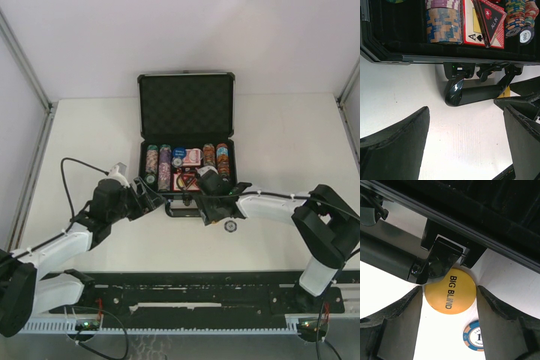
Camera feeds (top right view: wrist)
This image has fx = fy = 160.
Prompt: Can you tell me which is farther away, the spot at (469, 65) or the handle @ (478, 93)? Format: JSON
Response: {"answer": "handle @ (478, 93)"}

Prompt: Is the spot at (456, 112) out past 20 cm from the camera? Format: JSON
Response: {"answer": true}

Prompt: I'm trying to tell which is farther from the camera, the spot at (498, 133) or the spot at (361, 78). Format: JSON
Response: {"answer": "spot at (498, 133)"}

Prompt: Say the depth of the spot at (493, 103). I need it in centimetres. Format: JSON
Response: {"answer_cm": 29.6}

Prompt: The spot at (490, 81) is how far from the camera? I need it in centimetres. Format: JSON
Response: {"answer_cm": 28.5}

